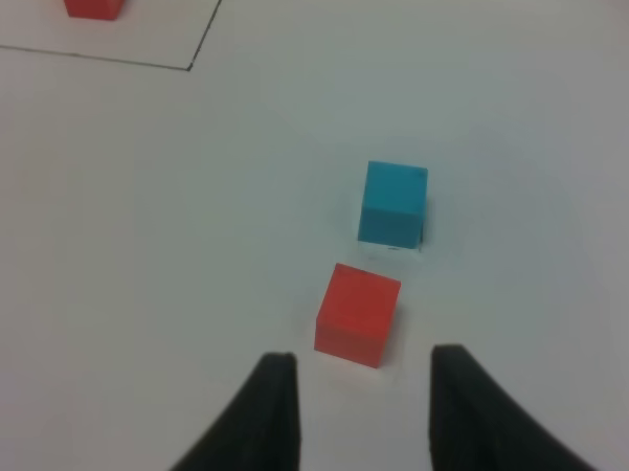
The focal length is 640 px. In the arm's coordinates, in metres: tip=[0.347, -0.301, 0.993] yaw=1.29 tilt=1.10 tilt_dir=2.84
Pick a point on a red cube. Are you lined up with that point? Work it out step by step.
Red cube: at (357, 314)
Spot straight below the gripper: below the picture
Error right in the picture ≈ 0.024 m
Error up in the picture ≈ 0.138 m
Picture right, in the arm's axes = (cos(yaw), sin(yaw)) = (cos(1.29), sin(1.29)) = (0.277, 0.961)
Picture up, in the arm's axes = (-sin(yaw), cos(yaw)) = (-0.961, 0.277)
Move = error right * picture right + error up * picture up = 0.024 * (0.277, 0.961) + 0.138 * (-0.961, 0.277) = (-0.126, 0.061) m
Goal = tip + move = (0.347, -0.301) + (-0.126, 0.061) = (0.221, -0.240) m
Length of the move = sqrt((-0.126)^2 + 0.061^2) = 0.140 m
Lined up (within 0.02 m)? 0.140 >= 0.02, so no
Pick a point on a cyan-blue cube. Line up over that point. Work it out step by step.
Cyan-blue cube: at (391, 203)
Spot straight below the gripper: below the picture
Error right in the picture ≈ 0.049 m
Error up in the picture ≈ 0.217 m
Picture right, in the arm's axes = (cos(yaw), sin(yaw)) = (cos(1.29), sin(1.29)) = (0.277, 0.961)
Picture up, in the arm's axes = (-sin(yaw), cos(yaw)) = (-0.961, 0.277)
Move = error right * picture right + error up * picture up = 0.049 * (0.277, 0.961) + 0.217 * (-0.961, 0.277) = (-0.195, 0.107) m
Goal = tip + move = (0.347, -0.301) + (-0.195, 0.107) = (0.152, -0.194) m
Length of the move = sqrt((-0.195)^2 + 0.107^2) = 0.222 m
Lined up to begin with (within 0.02 m)? 0.222 >= 0.02, so no
